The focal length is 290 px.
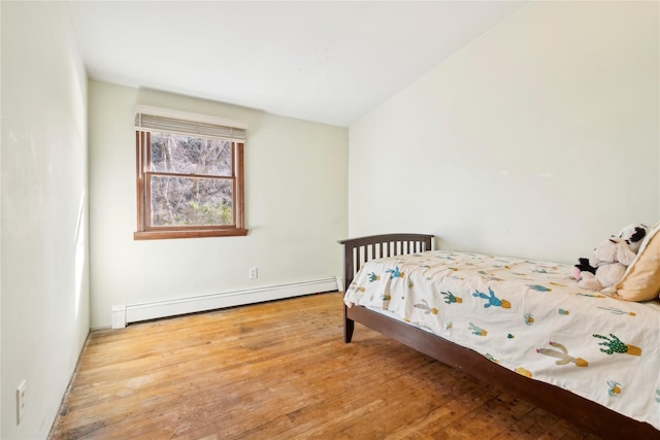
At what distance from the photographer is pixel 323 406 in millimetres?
1365

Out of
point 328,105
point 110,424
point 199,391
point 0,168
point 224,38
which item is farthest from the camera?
point 328,105

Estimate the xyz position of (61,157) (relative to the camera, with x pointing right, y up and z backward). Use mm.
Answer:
(-1333, 312, -1417)

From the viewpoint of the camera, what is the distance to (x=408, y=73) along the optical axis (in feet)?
8.17

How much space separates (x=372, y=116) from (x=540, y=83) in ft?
5.36

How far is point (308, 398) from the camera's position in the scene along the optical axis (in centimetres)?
143

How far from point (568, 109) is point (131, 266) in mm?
3383

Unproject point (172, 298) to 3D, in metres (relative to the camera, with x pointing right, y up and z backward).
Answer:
(-1.44, -0.72, -2.61)

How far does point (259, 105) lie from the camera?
9.53 feet

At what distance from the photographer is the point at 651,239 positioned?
1.00m

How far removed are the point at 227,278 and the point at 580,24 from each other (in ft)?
10.6

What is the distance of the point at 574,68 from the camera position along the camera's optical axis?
166 cm

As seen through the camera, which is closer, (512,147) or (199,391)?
(199,391)

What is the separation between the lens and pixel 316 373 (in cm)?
165

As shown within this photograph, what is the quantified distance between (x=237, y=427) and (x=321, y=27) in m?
2.27

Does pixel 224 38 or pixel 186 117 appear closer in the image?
pixel 224 38

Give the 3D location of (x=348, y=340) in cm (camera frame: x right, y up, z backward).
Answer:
(13, -86, -205)

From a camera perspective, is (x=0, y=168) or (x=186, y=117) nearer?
(x=0, y=168)

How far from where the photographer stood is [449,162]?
7.71 ft

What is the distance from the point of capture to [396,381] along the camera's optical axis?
1.57m

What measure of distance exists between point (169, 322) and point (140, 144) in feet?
5.13

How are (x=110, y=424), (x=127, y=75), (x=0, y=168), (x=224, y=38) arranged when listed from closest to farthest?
(x=0, y=168), (x=110, y=424), (x=224, y=38), (x=127, y=75)

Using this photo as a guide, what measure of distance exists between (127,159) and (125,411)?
1938 millimetres
